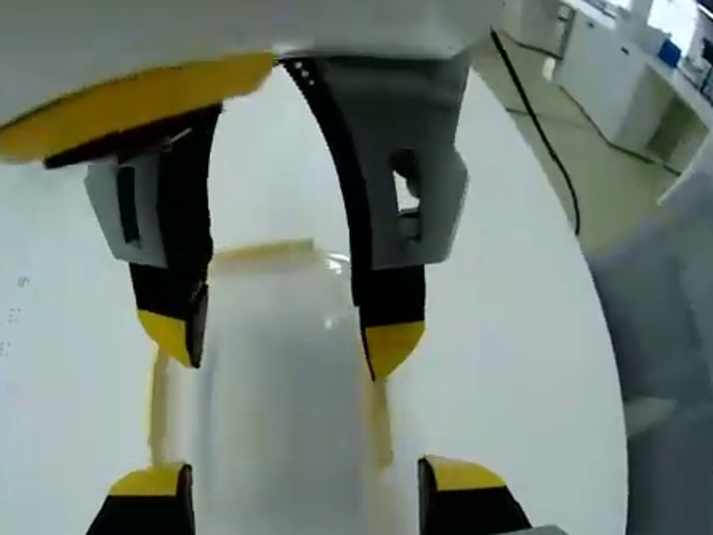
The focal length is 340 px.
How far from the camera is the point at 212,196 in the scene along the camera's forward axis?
0.999ft

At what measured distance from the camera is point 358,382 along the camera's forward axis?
0.222 meters

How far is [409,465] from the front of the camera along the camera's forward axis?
19.4 cm

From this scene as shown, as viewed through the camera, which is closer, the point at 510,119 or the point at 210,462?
the point at 210,462

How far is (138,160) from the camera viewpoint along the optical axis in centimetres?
8.0

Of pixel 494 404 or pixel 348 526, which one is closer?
pixel 348 526

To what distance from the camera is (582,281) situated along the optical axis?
0.910 feet

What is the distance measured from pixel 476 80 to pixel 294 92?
28.6 centimetres

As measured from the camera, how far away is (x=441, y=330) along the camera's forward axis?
24.5 centimetres

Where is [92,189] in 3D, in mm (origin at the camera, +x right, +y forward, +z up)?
(-81, 81, 28)

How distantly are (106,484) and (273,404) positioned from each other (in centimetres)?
15.1

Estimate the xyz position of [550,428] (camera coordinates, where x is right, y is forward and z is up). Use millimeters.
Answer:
(153, 207, -114)

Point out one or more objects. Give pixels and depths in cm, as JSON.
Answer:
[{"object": "white table", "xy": [26, 404], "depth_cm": 17.9}]

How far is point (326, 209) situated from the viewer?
0.980 feet

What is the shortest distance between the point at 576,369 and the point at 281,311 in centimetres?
24.7

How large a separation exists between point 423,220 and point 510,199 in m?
0.278

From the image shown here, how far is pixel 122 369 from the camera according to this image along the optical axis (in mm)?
211

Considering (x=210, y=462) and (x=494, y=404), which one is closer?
(x=210, y=462)
